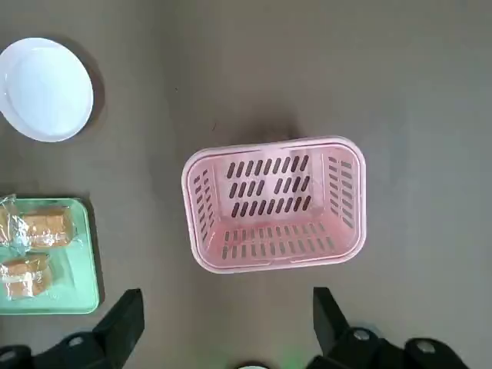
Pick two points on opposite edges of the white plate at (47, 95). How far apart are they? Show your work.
Actual size ≈ 18.4 cm
Opposite edges: (46, 39), (46, 141)
Size in the image = 141 − 39 = 102 px
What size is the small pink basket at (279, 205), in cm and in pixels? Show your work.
Actual size ≈ 27.5 cm
Opposite edges: (186, 214), (364, 197)
Size in the image = √((364 − 186)² + (214 − 197)²) = 179 px
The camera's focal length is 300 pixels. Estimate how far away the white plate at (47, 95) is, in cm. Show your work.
Distance = focal length × actual size / size in the image = 300 × 18.4 / 102 = 54.1 cm
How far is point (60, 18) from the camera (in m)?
0.54
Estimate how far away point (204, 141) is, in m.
0.58
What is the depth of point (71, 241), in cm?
60.0
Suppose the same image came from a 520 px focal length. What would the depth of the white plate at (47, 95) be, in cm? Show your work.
Distance = focal length × actual size / size in the image = 520 × 18.4 / 102 = 93.8 cm
